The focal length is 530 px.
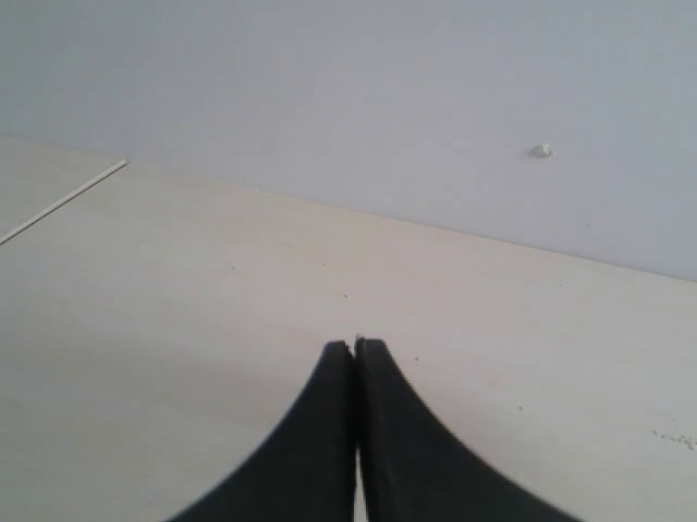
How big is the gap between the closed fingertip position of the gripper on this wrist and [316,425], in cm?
3.8

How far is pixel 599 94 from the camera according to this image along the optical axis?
591 millimetres

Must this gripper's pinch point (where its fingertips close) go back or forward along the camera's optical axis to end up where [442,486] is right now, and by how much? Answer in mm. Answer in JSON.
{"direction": "back", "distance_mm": 55}

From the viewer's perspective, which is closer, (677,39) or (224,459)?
(224,459)

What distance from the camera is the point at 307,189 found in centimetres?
70.1

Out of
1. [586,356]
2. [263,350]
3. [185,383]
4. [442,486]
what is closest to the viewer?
[442,486]

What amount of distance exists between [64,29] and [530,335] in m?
0.623

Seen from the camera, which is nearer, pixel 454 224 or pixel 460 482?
pixel 460 482

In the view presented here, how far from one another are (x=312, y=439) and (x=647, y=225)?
68.9cm

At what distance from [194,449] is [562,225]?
0.517m

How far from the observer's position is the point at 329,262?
22.68 inches

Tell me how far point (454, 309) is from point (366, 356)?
0.442 metres

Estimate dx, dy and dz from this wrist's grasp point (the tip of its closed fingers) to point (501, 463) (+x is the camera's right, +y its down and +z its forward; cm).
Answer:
(10.4, 12.4, 25.0)

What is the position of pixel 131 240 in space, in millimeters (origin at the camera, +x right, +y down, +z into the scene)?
(-219, 4, 549)

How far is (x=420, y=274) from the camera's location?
1.917 ft

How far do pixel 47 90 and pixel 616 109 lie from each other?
68.2 cm

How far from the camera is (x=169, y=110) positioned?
67.3 cm

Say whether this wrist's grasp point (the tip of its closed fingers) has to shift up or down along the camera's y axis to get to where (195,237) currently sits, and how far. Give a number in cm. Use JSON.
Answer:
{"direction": "up", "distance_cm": 3.1}

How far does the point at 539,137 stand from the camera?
0.624 m

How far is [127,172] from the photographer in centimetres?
69.6

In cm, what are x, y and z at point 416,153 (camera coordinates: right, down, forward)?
(8.6, -10.2, 65.5)

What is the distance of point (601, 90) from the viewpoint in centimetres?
58.9

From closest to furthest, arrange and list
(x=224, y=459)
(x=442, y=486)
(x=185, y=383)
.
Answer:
(x=442, y=486), (x=224, y=459), (x=185, y=383)

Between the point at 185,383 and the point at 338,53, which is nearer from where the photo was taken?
the point at 185,383

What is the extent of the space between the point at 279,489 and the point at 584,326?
0.542 metres

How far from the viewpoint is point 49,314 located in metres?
0.431

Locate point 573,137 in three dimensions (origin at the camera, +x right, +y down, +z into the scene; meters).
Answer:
(0.260, -0.114, 0.619)
